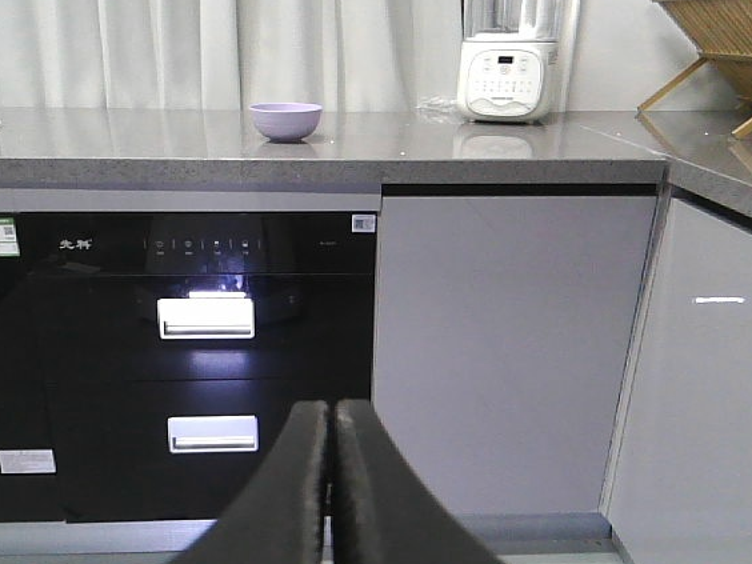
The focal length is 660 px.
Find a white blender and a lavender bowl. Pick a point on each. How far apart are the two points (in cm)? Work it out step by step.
White blender: at (508, 66), depth ≈ 136.3 cm
Lavender bowl: at (283, 122), depth ≈ 114.7 cm
Gap across the image ≈ 47.4 cm
Depth gap = 136.3 − 114.7 = 21.6 cm
Distance = √(gap across the image² + depth gap²) = √(47.4² + 21.6²) = 52.1 cm
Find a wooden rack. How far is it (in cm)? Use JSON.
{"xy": [718, 18], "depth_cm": 136.5}
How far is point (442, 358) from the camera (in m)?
1.20
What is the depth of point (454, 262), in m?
1.13
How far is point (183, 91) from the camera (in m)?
1.62
